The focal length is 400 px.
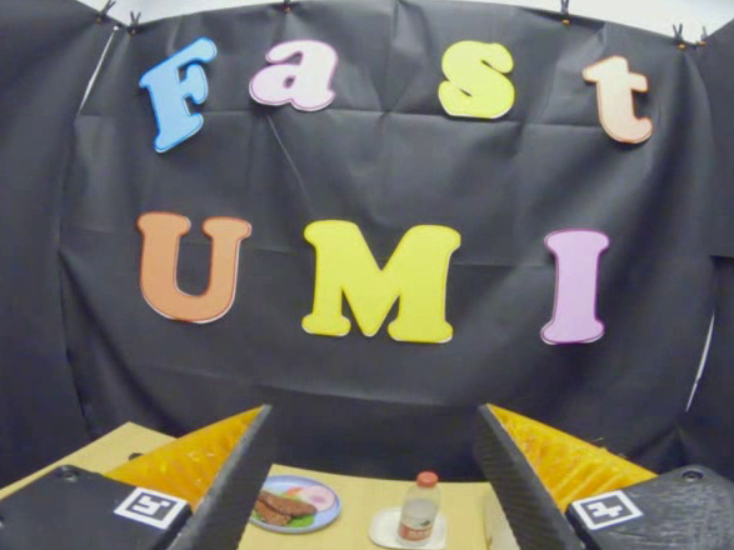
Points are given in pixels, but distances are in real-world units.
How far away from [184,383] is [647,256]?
121.8cm

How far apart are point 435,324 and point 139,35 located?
138.5 centimetres

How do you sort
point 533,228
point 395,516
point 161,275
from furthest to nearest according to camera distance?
point 161,275
point 533,228
point 395,516

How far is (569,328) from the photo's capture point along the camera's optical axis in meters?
0.841

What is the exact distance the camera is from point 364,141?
2.949 ft

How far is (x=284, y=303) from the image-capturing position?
917 mm

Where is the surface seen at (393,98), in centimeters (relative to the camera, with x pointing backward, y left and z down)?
(-90.0, -6.2, -49.6)

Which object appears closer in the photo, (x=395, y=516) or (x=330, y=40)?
(x=395, y=516)

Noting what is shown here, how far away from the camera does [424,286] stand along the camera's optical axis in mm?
886

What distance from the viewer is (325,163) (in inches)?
35.54

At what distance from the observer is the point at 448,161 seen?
2.874 ft

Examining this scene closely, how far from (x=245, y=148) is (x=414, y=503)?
3.071ft

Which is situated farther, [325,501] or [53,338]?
[53,338]

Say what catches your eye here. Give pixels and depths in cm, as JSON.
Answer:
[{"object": "red cap", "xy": [428, 480], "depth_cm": 52.1}]

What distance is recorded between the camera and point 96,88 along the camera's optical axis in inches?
35.17

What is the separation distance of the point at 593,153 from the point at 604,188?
0.340 feet

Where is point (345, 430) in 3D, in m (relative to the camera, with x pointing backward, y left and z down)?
(-0.909, 0.054, 0.435)

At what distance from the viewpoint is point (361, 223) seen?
899 millimetres
